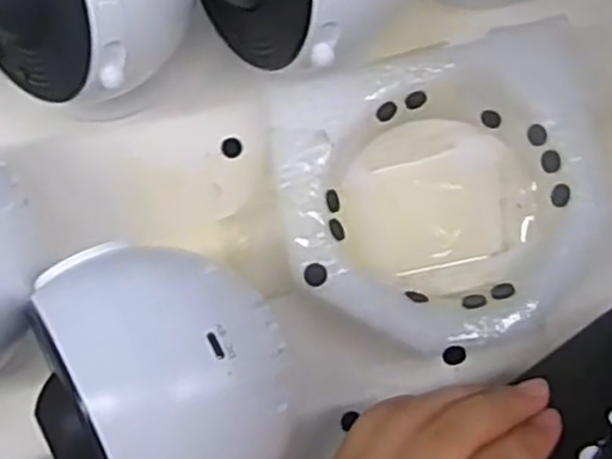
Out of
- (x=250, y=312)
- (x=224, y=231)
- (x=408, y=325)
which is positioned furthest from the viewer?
(x=224, y=231)

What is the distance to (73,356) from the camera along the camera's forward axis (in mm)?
239

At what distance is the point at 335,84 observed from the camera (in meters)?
0.350

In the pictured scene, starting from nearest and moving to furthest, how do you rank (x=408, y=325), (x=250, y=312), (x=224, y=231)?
(x=250, y=312), (x=408, y=325), (x=224, y=231)

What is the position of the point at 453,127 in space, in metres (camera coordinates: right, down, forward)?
(0.073, -0.051, 0.378)

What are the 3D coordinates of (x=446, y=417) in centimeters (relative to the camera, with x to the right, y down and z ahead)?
(4.9, 6.6, 26.4)

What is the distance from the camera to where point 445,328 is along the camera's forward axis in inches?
12.71

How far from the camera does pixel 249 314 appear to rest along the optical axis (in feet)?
0.880

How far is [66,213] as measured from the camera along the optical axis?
36.9cm

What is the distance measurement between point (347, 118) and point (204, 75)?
0.298 ft

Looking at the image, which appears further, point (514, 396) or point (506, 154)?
point (506, 154)

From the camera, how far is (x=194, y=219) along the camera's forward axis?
372 mm

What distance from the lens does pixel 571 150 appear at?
1.117 ft

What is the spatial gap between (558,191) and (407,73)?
0.284ft

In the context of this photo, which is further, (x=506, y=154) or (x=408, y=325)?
(x=506, y=154)

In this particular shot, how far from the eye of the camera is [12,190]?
0.298 meters

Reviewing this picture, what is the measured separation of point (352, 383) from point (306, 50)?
150mm

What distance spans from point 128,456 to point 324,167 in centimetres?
15.3

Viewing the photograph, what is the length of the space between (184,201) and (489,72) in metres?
0.158

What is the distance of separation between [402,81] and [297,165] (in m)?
0.062

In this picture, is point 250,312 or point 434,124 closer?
point 250,312

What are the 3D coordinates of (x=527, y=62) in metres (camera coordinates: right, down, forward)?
(0.102, -0.077, 0.351)

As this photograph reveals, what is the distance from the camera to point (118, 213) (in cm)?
37.2
